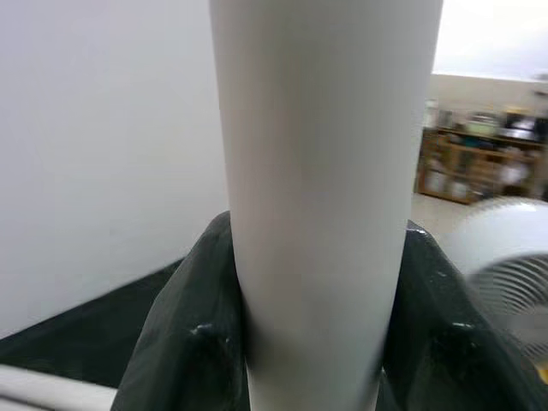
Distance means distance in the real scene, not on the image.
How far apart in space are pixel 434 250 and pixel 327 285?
2.5cm

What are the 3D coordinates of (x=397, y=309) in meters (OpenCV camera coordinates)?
(0.022, 0.019, 0.064)

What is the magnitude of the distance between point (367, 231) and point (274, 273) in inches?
0.66

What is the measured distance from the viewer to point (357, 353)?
6.4 cm

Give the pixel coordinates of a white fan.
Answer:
(504, 282)

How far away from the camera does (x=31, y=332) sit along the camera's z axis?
47.9cm

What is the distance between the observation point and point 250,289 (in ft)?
0.206

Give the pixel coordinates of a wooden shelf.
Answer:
(480,163)

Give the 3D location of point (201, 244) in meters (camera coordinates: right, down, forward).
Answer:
(-0.016, 0.008, 0.069)

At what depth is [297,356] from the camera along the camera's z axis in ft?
0.207

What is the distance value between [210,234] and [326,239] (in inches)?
1.10

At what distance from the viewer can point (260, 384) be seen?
70 mm

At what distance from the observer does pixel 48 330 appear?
491mm

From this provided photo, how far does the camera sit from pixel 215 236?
0.070 metres

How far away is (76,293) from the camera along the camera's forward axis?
1.703 ft

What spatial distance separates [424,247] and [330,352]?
0.027 meters
